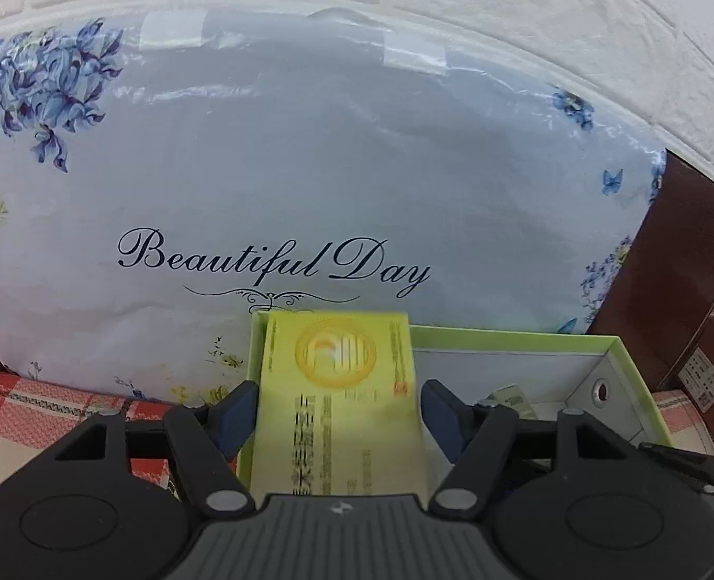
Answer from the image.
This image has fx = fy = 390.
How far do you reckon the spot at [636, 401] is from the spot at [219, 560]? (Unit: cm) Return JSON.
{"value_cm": 29.8}
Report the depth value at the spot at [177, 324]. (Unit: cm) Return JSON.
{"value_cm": 21.8}
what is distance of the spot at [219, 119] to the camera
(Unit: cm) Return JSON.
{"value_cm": 15.1}
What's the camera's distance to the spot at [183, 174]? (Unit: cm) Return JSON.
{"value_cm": 16.3}
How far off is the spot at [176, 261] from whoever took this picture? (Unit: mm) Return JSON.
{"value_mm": 191}
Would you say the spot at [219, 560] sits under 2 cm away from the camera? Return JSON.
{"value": false}
